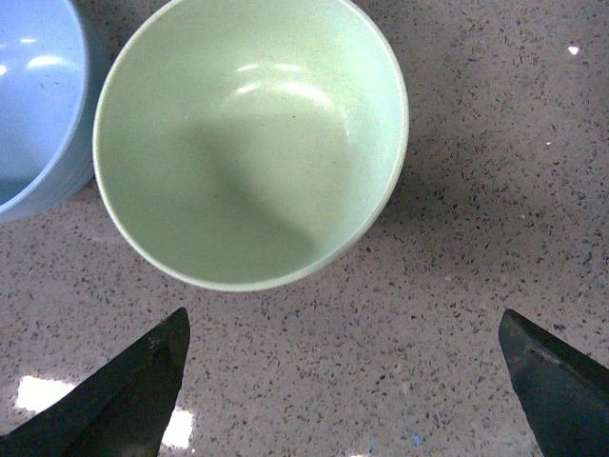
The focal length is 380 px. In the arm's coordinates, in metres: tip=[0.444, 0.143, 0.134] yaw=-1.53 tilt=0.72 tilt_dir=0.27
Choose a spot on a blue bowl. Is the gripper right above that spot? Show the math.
Blue bowl: pixel (33, 95)
Going straight down, the gripper lands at: (355, 309)
Offset right in the image ≈ -0.200 m
Offset up in the image ≈ 0.129 m
Image right, in the arm's axes = (cos(yaw), sin(yaw)) = (cos(-1.53), sin(-1.53)) = (0.041, -0.999)
Image up, in the arm's axes = (-sin(yaw), cos(yaw)) = (0.999, 0.041)
Move = offset right * image right + offset up * image up = -0.200 * (0.041, -0.999) + 0.129 * (0.999, 0.041) = (0.121, 0.205) m
New position = tip + move = (0.444, 0.143) + (0.121, 0.205) = (0.565, 0.348) m
Length of the move = sqrt(0.121^2 + 0.205^2) = 0.238 m
Lined up (within 0.02 m)? 0.238 >= 0.02, so no
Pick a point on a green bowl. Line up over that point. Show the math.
Green bowl: pixel (248, 143)
Going straight down, the gripper lands at: (355, 309)
Offset right in the image ≈ -0.057 m
Offset up in the image ≈ 0.089 m
Image right, in the arm's axes = (cos(yaw), sin(yaw)) = (cos(-1.53), sin(-1.53)) = (0.041, -0.999)
Image up, in the arm's axes = (-sin(yaw), cos(yaw)) = (0.999, 0.041)
Move = offset right * image right + offset up * image up = -0.057 * (0.041, -0.999) + 0.089 * (0.999, 0.041) = (0.087, 0.061) m
New position = tip + move = (0.444, 0.143) + (0.087, 0.061) = (0.531, 0.204) m
Length of the move = sqrt(0.087^2 + 0.061^2) = 0.106 m
Lined up before moving (within 0.02 m)? 0.106 >= 0.02, so no
